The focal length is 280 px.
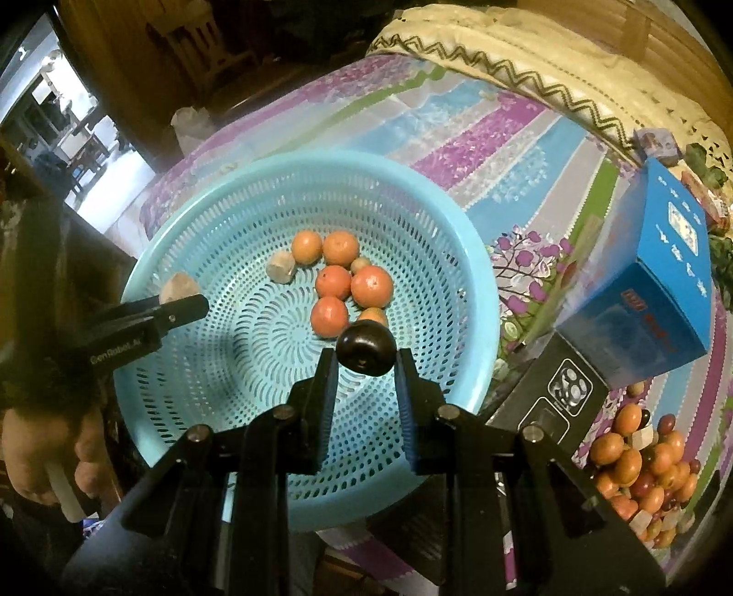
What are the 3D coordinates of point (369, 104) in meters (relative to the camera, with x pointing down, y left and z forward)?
(-0.374, -0.015, 0.474)

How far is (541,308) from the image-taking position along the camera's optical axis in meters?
0.266

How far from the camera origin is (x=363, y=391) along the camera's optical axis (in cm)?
26.2

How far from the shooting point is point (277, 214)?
32.5 cm

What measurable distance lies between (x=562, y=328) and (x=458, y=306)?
0.084 meters

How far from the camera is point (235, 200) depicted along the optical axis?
295mm

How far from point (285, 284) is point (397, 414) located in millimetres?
197

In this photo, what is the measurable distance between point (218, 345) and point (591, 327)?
36.3 cm

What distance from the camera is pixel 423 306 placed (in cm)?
27.5

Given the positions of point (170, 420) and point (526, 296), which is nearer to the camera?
point (170, 420)

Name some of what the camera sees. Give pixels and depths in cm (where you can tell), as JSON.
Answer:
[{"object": "black box", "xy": [550, 399], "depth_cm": 14.7}, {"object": "blue carton", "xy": [651, 294]}, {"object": "beige chunk", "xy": [281, 267], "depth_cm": 30.9}, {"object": "round light-blue perforated basket", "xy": [440, 220], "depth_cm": 22.4}]

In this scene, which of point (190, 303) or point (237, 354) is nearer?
point (190, 303)

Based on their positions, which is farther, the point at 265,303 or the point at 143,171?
the point at 143,171

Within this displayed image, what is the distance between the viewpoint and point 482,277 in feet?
0.613

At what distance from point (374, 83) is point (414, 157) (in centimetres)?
30.9

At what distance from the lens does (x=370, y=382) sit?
0.266 metres

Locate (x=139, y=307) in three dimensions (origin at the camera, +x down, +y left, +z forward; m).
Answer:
(0.013, 0.177, 0.173)

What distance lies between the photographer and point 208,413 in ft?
0.803
